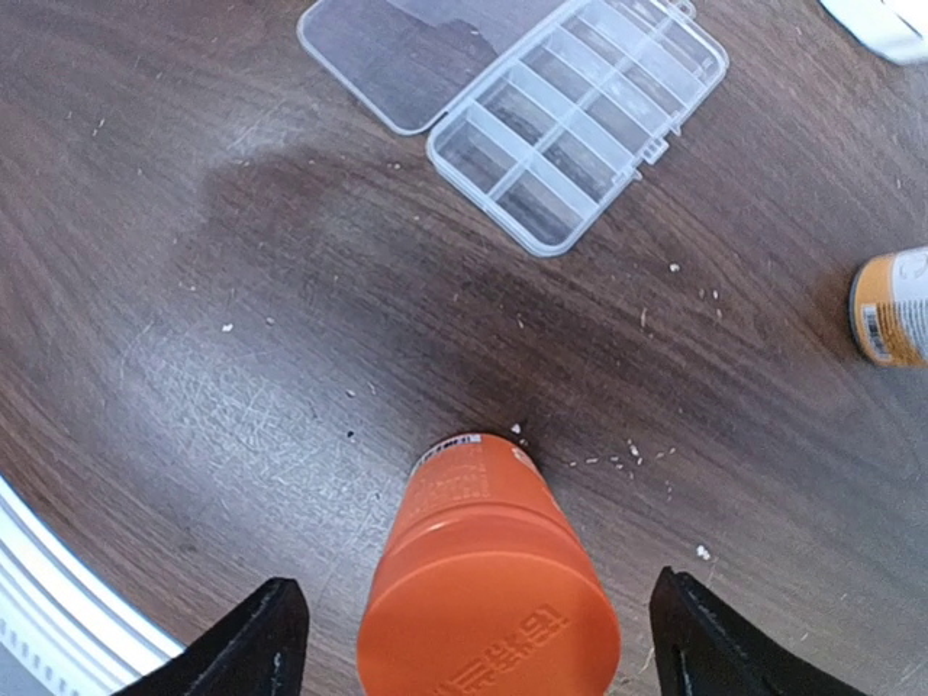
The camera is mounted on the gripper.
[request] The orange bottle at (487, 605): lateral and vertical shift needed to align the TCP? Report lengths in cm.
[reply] 0.1cm right, 1.5cm up
